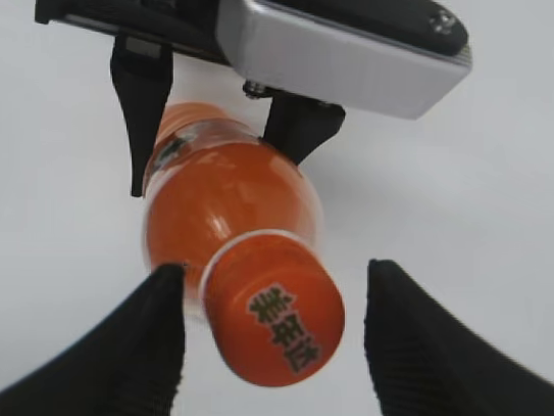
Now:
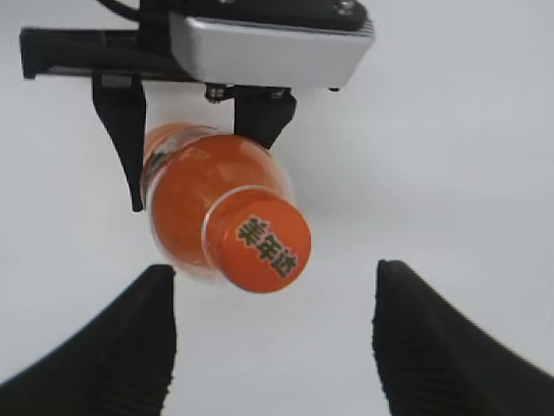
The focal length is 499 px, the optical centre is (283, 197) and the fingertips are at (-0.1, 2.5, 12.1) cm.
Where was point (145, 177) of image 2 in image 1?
[152, 164]
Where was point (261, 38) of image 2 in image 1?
[331, 40]
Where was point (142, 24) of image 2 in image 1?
out of view
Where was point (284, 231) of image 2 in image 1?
[310, 309]
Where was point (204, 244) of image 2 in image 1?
[202, 292]
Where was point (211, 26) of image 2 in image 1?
[272, 12]
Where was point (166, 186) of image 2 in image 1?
[174, 190]
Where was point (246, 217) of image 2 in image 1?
[267, 285]
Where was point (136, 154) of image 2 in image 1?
[148, 139]
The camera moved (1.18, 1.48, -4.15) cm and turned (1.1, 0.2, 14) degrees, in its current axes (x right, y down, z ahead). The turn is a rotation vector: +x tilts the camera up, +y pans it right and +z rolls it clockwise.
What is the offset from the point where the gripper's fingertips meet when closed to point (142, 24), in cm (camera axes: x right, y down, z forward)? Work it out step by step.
Same point in image 1: out of view, so can't triangulate
Depth by eye ≈ 23.0 cm
Right of the camera = (x - centre x) * depth / focal length = (142 - 283) * 23.0 / 499 = -6.5 cm
Down from the camera = (y - centre y) * depth / focal length = (24 - 197) * 23.0 / 499 = -8.0 cm
From the fingertips = (right, down, depth) - fingertips = (-6.5, -8.0, 23.0) - (-0.1, 2.5, 12.1) = (-6.4, -10.5, 10.9) cm
Would the fingertips close on that exact spot? no
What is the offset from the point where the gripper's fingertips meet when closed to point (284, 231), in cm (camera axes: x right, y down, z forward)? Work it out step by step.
Same point in image 1: (310, 309)
Lens distortion: small
With the camera's turn undone = (310, 309) rotated by (-1.1, -0.2, -14) degrees = (336, 309)
Shift in y = 309 - 231 = 78 px
Pixels from centre = 309 - 197 = 112 px
Depth = (focal length * move down - pixels from centre * move ahead) / shift = (499 * 1.48 - 112 * (-4.15)) / 78 = (738.52 - (-464.8)) / 78 = 1203.32 / 78 = 15.4 cm
Right of the camera = (x - centre x) * depth / focal length = (284 - 283) * 15.4 / 499 = 0.0 cm
Down from the camera = (y - centre y) * depth / focal length = (231 - 197) * 15.4 / 499 = 1.0 cm
From the fingertips = (right, down, depth) - fingertips = (0.0, 1.0, 15.4) - (-0.1, 2.5, 12.1) = (0.1, -1.5, 3.3) cm
Would the fingertips close on that exact spot? no
